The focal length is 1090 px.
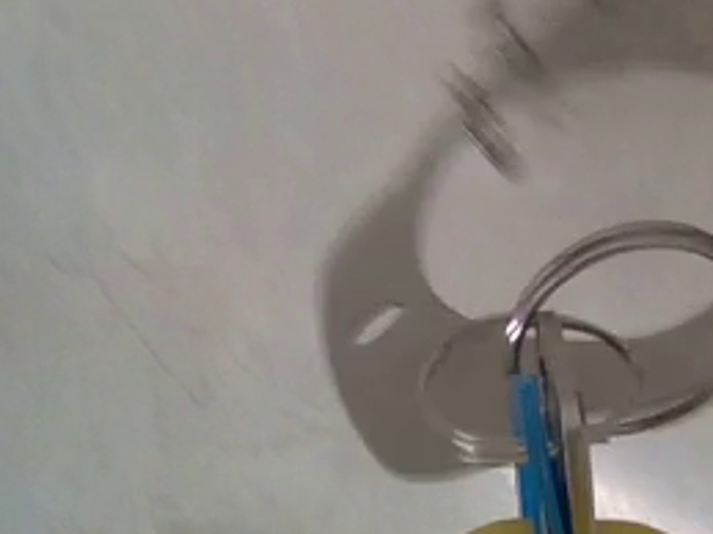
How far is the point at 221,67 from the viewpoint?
0.320 metres

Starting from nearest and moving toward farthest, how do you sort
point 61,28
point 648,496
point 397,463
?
1. point 648,496
2. point 397,463
3. point 61,28

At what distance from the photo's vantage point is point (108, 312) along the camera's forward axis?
1.218ft

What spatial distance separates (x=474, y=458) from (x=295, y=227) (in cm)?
8.2

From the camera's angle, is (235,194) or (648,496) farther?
(235,194)

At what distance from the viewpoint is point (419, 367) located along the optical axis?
11.24 inches

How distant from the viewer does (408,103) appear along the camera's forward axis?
0.276 metres

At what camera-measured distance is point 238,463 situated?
1.110ft

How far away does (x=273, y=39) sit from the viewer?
0.999 ft

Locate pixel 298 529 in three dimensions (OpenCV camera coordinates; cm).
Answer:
(-1.5, 7.5, 32.5)

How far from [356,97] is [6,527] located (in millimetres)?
234

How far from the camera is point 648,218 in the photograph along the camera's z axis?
23.5 centimetres

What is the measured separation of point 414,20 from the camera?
0.271 meters

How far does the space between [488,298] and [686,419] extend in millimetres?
58

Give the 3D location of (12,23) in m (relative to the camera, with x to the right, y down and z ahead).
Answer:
(-0.115, -0.083, 0.385)

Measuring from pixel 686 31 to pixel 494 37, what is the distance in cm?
5.0

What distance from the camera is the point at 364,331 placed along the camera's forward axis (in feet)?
0.975

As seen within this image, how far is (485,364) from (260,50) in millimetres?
110

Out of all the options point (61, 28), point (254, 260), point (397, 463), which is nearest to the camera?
point (397, 463)

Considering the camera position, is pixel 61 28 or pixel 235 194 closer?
pixel 235 194

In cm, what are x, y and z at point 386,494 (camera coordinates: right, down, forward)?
(0.9, 6.1, 30.0)

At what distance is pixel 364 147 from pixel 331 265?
0.115 feet
